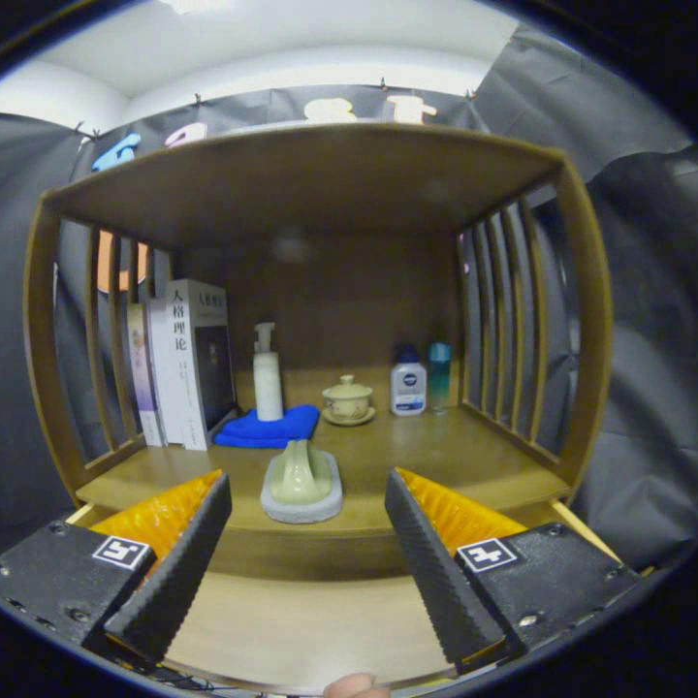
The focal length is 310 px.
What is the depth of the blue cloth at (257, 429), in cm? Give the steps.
Actual size ≈ 14.8 cm
Opposite edges: (217, 433), (316, 425)
Size in the image = √((316 − 217)² + (433 − 425)²) = 99 px
Depth = focal length × actual size / size in the image = 310 × 14.8 / 99 = 46.3 cm
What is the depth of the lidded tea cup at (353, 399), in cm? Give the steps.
Actual size ≈ 7.5 cm
Opposite edges: (324, 401), (372, 399)
Size in the image = √((372 − 324)² + (401 − 399)²) = 48 px
Depth = focal length × actual size / size in the image = 310 × 7.5 / 48 = 48.4 cm
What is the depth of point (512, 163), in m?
0.210
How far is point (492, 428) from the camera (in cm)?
39.0
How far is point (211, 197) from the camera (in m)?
0.317
